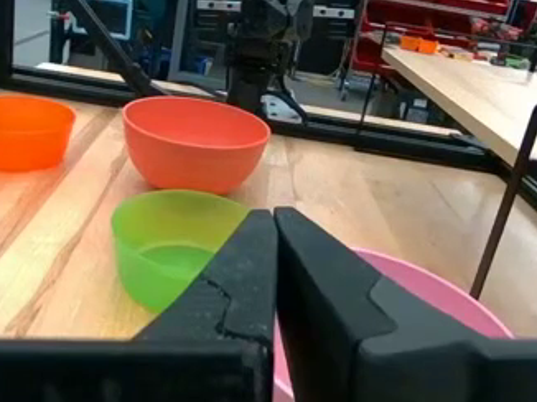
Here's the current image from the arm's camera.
A hand reaching in from which edge of the photo is more likely to knock the orange bowl seen at 175,144, left or right?
left
Suppose the photo fades out column by column, beginning on the left. Is the orange bowl seen at 175,144 gone before the middle of the picture?
yes
